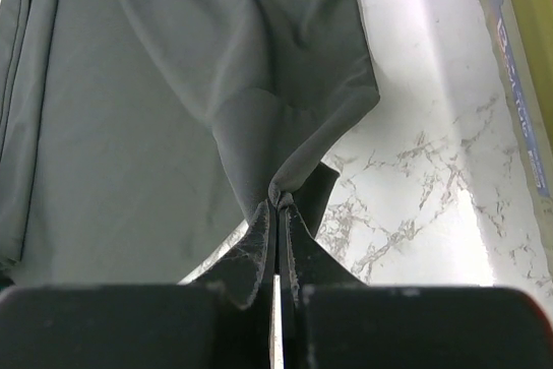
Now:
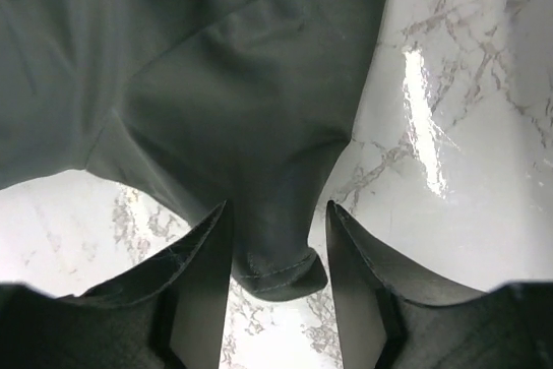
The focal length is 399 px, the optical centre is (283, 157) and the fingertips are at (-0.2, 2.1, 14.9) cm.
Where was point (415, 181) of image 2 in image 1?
[412, 258]
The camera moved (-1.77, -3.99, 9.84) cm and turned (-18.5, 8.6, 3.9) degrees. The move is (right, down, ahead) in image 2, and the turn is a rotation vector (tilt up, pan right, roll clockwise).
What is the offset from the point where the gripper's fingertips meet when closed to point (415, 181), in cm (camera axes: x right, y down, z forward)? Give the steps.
In image 1: (412, 258)
Lens distortion: small
With the camera's turn undone = (412, 258) rotated by (18.5, -8.6, -3.9) degrees = (348, 119)
Parallax in x = 348 − 415 = -67 px
Pixels from centre = 348 − 283 = 65 px
Depth = (focal length × move right − pixels from centre × move ahead) / parallax = (399 × (-1.77) − 65 × 9.84) / (-67) = (-706.23 − 639.6) / (-67) = -1345.83 / (-67) = 20.1 cm
Right of the camera = (x − centre x) × depth / focal length = (415 − 283) × 20.1 / 399 = 6.6 cm
Down from the camera = (y − centre y) × depth / focal length = (181 − 157) × 20.1 / 399 = 1.2 cm
Offset = (right, down, depth) − fingertips = (6.6, 1.2, 20.1) − (-0.2, 2.1, 14.9) = (6.8, -0.9, 5.2) cm
Between the fingers? no
